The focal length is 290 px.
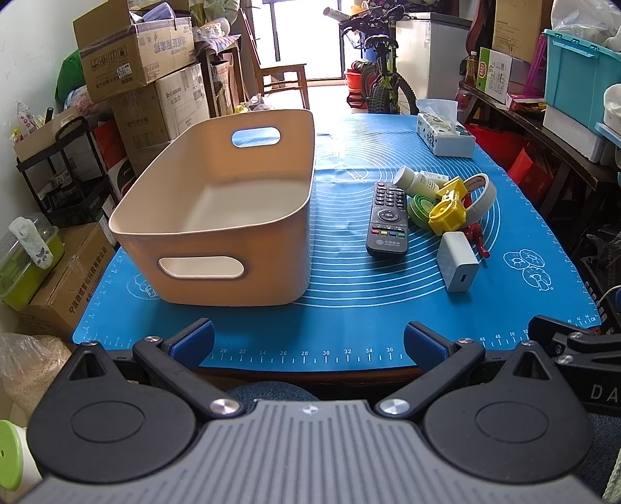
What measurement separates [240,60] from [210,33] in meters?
0.72

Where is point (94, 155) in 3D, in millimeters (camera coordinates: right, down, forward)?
(-860, -387, 861)

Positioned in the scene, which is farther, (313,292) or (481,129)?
(481,129)

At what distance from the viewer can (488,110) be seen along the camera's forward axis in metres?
1.12

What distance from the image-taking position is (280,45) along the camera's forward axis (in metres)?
2.60

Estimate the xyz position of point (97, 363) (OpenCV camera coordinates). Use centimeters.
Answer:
(-7.0, 3.6, 7.0)

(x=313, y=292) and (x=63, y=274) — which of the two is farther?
(x=63, y=274)

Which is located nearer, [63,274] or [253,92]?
[63,274]

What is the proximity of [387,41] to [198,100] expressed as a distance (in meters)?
0.84

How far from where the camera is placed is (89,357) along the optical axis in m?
0.07

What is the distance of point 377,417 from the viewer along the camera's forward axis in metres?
0.06

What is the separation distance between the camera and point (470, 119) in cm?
117.2

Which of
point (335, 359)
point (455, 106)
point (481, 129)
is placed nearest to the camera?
point (335, 359)

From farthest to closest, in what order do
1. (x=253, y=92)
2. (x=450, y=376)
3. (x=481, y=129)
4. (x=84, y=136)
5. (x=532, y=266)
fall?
(x=253, y=92)
(x=481, y=129)
(x=84, y=136)
(x=532, y=266)
(x=450, y=376)

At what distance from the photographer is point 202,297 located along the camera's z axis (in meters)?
0.28

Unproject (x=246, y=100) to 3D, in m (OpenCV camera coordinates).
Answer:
(-0.494, -1.155, 1.929)

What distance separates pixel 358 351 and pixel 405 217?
0.621ft

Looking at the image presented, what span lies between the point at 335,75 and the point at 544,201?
9.650 feet

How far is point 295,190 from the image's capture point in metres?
0.45

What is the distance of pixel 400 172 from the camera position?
388mm

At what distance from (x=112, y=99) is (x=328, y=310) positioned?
3.772ft

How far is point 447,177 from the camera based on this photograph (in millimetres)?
402

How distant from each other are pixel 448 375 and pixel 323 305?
0.748ft
